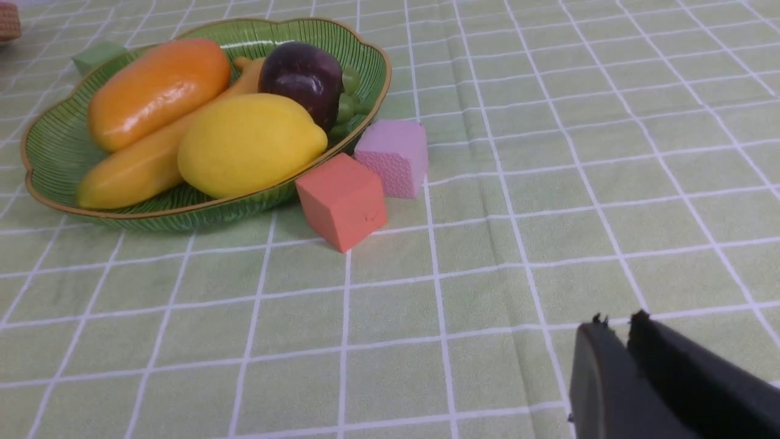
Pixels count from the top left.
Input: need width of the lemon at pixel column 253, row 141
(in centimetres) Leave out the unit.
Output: 5.4
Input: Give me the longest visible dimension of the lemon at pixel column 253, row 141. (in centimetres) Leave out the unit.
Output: 8.1
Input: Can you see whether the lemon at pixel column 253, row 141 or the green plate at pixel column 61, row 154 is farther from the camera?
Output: green plate
